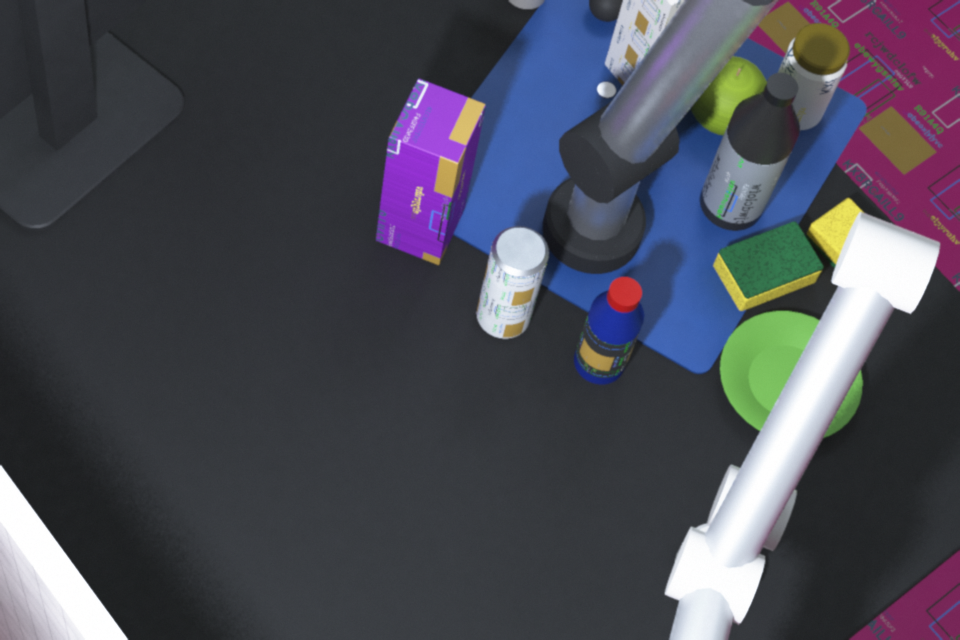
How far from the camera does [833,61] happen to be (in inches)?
76.25

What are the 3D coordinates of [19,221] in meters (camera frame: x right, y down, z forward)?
(-0.445, -0.095, 1.875)

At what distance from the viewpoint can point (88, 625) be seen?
120.9 centimetres

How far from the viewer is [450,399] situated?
6.066ft

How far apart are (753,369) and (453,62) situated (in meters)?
0.454

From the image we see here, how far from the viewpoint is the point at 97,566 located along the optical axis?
5.688ft

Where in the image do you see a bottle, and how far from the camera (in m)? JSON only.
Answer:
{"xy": [752, 155], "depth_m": 1.848}

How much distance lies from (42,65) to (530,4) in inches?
21.29

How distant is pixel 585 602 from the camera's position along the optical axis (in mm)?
1769

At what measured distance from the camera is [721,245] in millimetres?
1959

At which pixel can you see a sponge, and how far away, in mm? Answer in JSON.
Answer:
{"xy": [767, 265], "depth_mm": 1916}

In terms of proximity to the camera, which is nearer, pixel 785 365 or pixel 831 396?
pixel 831 396

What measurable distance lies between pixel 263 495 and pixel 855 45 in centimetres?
170.2

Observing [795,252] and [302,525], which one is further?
[795,252]

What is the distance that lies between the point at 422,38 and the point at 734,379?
1.624 ft

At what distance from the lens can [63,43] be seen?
1.788 meters

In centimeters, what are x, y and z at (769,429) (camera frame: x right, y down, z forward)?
(21.3, 8.0, 142.5)

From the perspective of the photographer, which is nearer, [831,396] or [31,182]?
[831,396]

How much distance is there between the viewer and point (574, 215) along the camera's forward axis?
6.207 feet
